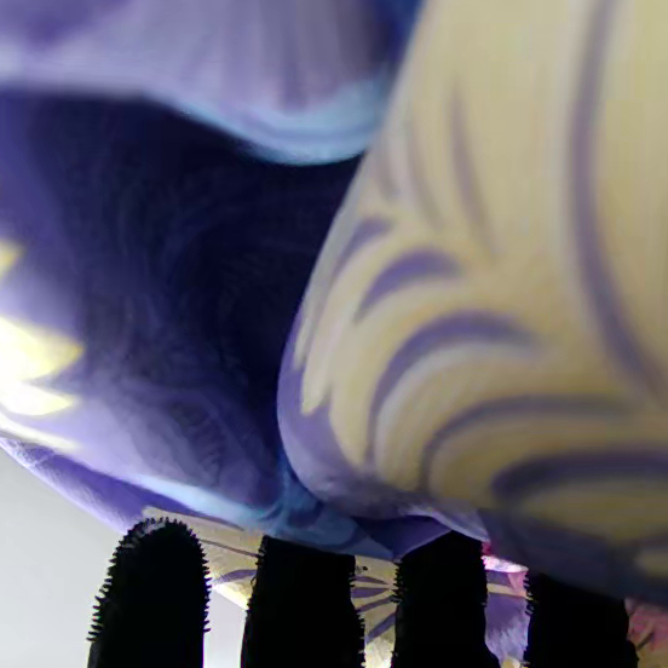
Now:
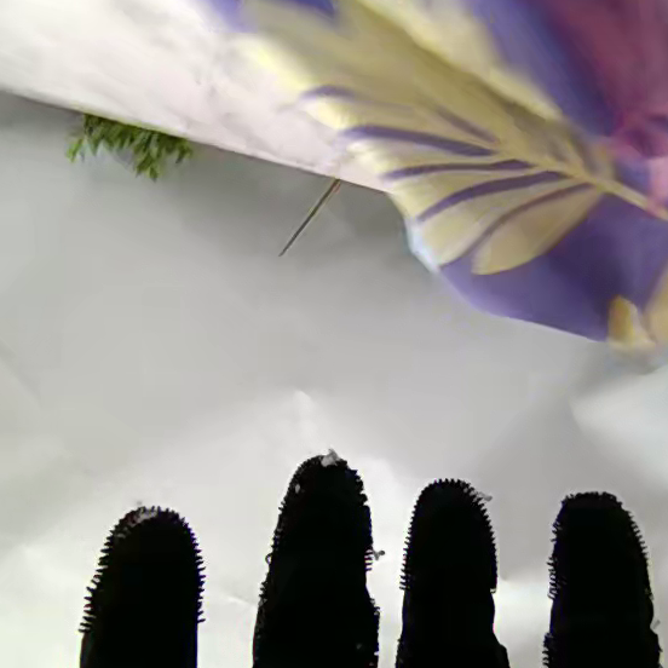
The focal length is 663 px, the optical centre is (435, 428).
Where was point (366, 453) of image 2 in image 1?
out of view
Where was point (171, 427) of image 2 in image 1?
out of view
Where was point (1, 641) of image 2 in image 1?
out of view
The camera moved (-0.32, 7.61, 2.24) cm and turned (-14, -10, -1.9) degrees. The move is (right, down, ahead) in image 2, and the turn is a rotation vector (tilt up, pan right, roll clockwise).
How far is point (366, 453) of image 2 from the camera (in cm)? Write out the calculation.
Same point in image 1: out of view, so can't triangulate
Depth ≈ 68.1 cm
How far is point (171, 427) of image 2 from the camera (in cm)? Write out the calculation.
Same point in image 1: out of view, so can't triangulate
Depth ≈ 63.3 cm
